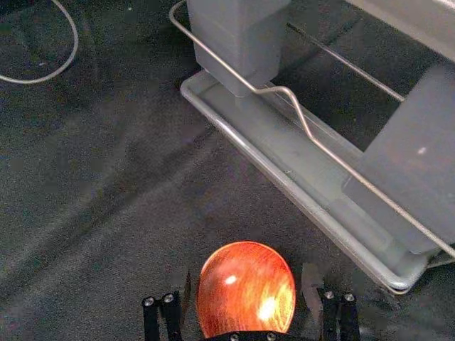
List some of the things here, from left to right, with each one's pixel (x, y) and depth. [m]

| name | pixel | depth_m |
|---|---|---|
| white cable | [72, 55] | 0.283 |
| gray dish rack | [311, 163] | 0.221 |

